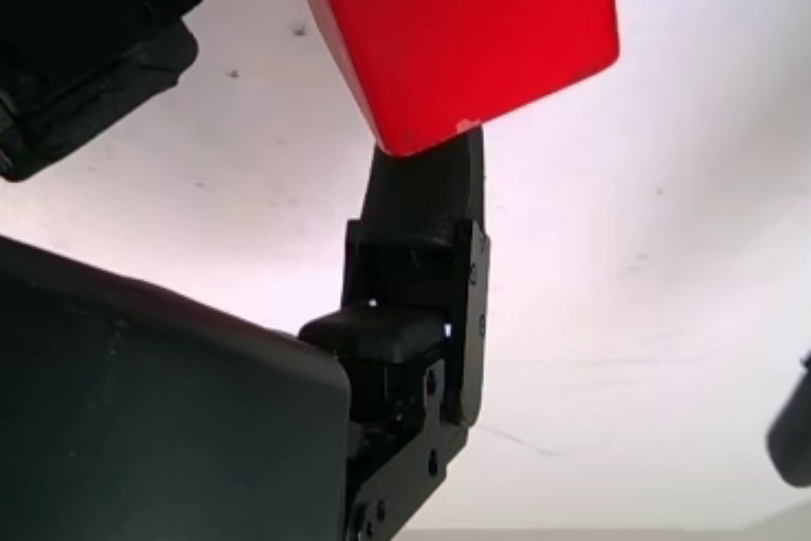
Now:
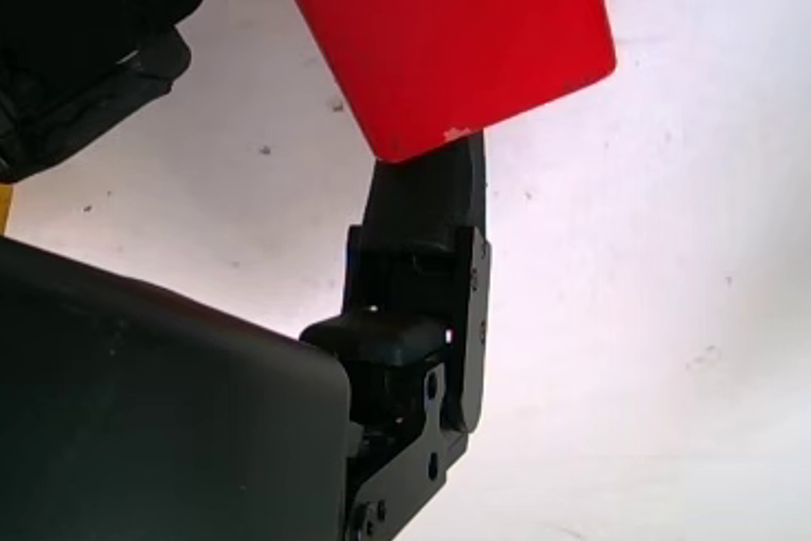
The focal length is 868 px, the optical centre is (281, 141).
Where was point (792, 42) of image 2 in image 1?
out of view
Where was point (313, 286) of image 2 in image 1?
[276, 204]
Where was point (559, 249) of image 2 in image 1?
[504, 166]
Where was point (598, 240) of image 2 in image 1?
[541, 157]
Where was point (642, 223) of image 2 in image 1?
[581, 140]
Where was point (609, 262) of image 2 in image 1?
[550, 178]
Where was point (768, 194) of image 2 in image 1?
[694, 112]
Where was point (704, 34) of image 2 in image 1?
out of view
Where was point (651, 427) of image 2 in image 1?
[585, 334]
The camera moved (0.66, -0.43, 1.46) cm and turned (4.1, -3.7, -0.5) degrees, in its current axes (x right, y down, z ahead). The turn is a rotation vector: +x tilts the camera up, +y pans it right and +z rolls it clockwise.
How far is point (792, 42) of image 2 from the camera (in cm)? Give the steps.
In image 1: out of view, so can't triangulate
Depth ≈ 21.9 cm
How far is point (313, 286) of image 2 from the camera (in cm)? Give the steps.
In image 1: (276, 204)
Lens distortion: small
Without the rotation = (276, 204) rotated by (-4.1, 3.7, 0.5) degrees = (331, 267)
Disparity in y = 267 − 286 = -19 px
Pixels from centre = 267 − 141 = 126 px
Depth = (focal length × move down − pixels from centre × move ahead) ÷ disparity = (868 × (-0.43) − 126 × 1.46) ÷ (-19) = (-373.24 − 183.96) ÷ (-19) = -557.2 ÷ (-19) = 29.3 cm
